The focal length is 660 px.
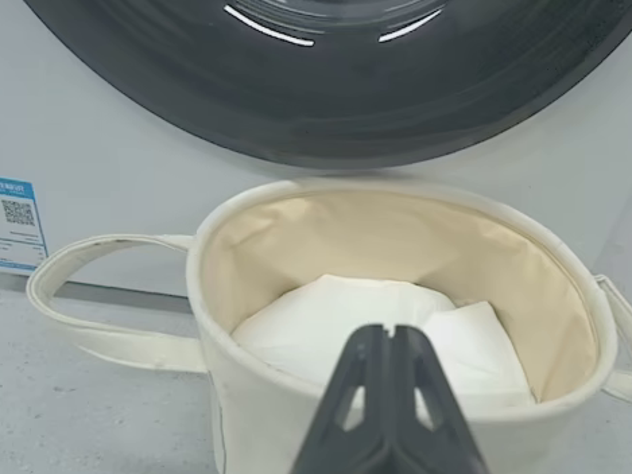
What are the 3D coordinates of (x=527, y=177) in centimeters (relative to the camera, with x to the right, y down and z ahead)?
(18.6, -5.2, 56.9)

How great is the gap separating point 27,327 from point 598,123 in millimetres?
584

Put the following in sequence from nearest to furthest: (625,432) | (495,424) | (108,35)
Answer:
(495,424)
(108,35)
(625,432)

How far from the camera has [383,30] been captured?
499 millimetres

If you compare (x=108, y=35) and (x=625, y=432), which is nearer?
(x=108, y=35)

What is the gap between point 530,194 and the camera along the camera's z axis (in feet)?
1.902

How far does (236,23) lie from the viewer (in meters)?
0.503

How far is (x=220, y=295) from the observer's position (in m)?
0.532

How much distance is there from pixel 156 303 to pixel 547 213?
418mm

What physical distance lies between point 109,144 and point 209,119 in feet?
0.405

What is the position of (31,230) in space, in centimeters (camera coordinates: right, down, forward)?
(-27.0, -0.4, 67.9)

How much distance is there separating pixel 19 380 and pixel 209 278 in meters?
0.269

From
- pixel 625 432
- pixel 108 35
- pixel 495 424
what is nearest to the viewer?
pixel 495 424

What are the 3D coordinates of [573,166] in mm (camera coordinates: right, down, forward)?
(223, -61, 556)

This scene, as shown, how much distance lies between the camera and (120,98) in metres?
0.569

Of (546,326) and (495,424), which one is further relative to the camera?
(546,326)

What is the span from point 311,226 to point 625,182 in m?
0.280

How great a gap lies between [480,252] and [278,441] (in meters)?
0.266

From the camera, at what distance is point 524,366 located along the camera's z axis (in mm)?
551

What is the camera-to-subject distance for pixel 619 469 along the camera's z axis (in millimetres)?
616

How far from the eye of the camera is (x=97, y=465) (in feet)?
1.927

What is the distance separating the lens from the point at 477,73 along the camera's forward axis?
47.7 cm

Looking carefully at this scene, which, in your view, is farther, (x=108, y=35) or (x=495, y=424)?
(x=108, y=35)
